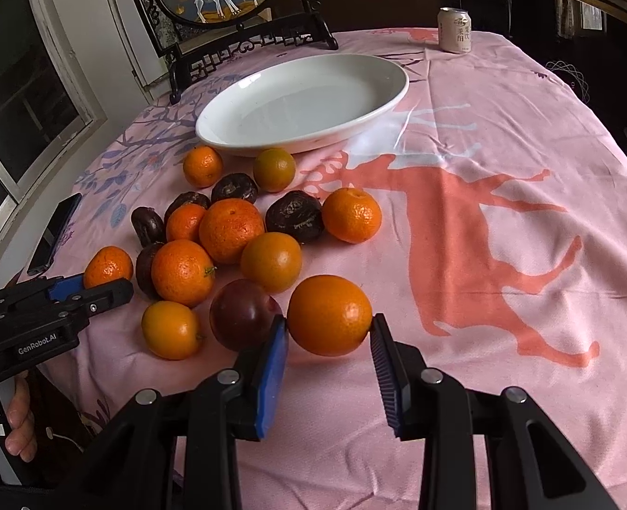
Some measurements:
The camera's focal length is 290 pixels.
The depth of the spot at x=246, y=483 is 10.8 centimeters.
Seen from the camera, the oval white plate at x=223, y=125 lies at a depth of 32.4 centimeters.
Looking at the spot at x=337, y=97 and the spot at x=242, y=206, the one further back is the spot at x=337, y=97.
